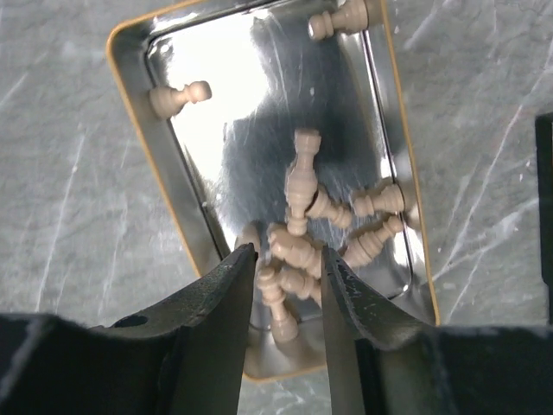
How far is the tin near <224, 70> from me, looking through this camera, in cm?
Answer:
Approx. 20.3cm
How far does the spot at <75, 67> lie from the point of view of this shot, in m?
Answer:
Approx. 0.206m
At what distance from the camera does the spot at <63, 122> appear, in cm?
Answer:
Approx. 21.5cm
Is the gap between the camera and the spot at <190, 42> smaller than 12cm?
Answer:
No
